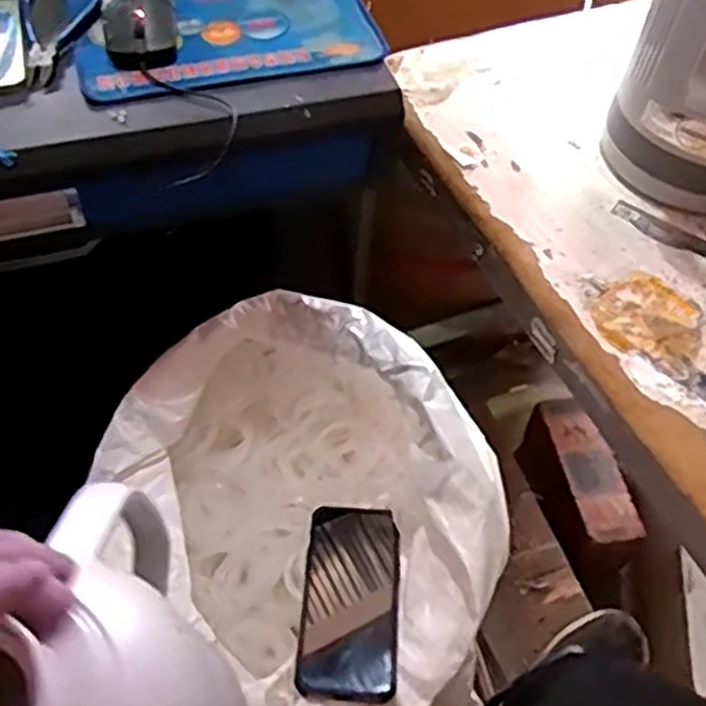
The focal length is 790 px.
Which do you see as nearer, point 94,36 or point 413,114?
point 94,36

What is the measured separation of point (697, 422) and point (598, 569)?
71.2 cm

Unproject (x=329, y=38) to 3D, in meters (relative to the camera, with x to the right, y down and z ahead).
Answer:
(-0.020, -0.269, 0.648)

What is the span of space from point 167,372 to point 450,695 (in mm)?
489

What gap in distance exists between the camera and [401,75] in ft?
2.428

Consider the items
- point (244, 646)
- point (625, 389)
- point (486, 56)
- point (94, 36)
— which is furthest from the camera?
point (486, 56)

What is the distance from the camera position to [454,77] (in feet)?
2.432

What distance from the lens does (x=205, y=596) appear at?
0.713 metres

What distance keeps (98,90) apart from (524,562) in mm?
804

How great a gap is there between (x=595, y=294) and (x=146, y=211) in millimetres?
373

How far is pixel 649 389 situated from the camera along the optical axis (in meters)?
0.548

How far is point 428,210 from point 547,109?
0.363 meters

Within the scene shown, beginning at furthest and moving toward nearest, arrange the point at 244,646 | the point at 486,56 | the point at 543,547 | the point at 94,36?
the point at 543,547 → the point at 486,56 → the point at 244,646 → the point at 94,36

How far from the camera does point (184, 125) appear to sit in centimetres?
58.8

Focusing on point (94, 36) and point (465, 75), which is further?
point (465, 75)

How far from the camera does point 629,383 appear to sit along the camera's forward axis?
21.70 inches

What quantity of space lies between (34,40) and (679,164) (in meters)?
0.541

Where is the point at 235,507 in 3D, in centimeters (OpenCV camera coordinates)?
(-11.6, 15.0, 78.9)

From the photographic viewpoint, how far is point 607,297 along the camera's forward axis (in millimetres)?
594

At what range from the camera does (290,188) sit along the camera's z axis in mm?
673

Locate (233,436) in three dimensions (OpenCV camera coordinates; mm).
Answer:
(-126, 87, 838)

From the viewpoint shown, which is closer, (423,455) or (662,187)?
(662,187)

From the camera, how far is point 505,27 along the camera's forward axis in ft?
2.624
